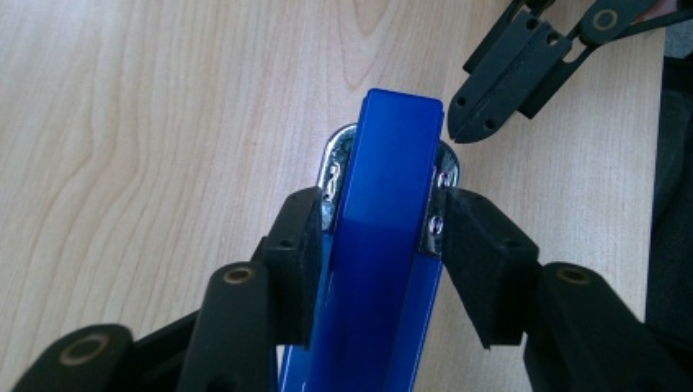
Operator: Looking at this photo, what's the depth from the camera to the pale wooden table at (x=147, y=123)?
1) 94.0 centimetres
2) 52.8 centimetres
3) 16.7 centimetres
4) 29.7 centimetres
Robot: 3
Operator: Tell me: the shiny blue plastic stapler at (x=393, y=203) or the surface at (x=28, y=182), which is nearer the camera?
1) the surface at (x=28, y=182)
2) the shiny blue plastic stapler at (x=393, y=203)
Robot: 2
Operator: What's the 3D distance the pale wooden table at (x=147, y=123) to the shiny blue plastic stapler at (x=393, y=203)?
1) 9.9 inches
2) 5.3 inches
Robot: 2
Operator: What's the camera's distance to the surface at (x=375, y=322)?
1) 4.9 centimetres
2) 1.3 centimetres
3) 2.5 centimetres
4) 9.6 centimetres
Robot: 4
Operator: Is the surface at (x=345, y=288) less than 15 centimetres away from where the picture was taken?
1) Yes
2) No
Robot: 1
